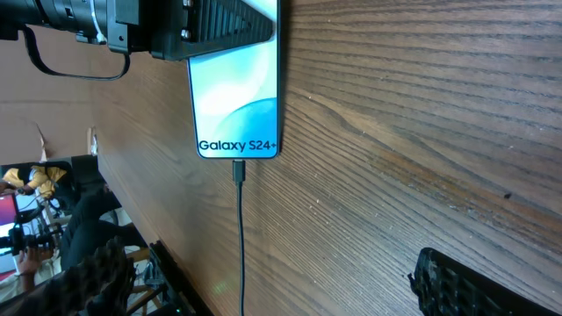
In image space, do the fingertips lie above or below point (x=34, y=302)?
above
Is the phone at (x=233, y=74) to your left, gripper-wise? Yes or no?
yes
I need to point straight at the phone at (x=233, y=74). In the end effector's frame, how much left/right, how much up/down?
left by 0.038 m and up by 0.035 m
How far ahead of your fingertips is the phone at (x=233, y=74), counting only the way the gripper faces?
about 0.169 m
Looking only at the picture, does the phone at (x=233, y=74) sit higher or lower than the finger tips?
higher
